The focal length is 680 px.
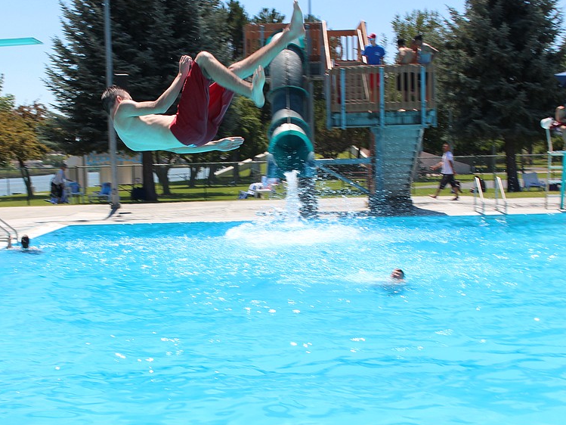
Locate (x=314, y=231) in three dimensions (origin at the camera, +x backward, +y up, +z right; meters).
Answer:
(-16.69, -0.47, 0.76)

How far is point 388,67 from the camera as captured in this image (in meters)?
19.5

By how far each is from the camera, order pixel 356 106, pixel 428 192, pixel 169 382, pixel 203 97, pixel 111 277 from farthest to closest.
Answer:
pixel 428 192
pixel 356 106
pixel 111 277
pixel 203 97
pixel 169 382

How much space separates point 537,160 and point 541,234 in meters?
26.2

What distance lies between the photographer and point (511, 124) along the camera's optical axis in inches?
1155

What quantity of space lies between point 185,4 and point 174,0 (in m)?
0.48

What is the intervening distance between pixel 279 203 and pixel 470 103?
35.5ft

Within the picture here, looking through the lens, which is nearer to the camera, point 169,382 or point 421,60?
point 169,382

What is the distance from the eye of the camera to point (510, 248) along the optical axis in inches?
567

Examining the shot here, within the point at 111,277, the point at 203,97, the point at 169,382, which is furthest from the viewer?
the point at 111,277

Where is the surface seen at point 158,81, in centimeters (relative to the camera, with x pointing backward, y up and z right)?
(-2801, 544, -517)

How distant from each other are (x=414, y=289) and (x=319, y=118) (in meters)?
44.3

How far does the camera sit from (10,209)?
87.8 ft

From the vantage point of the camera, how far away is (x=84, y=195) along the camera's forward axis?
30634 mm

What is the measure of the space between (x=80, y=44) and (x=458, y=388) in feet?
84.2

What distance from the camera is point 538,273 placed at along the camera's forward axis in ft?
39.3

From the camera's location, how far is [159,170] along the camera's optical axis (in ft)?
110

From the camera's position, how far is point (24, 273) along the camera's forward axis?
1217cm

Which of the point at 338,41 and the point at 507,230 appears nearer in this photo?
the point at 507,230

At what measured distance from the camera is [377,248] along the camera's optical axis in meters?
14.4

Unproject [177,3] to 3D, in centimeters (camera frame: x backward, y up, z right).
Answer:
(-2840, 873, -440)

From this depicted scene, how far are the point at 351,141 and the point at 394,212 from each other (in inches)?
1303

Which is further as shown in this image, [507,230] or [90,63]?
[90,63]
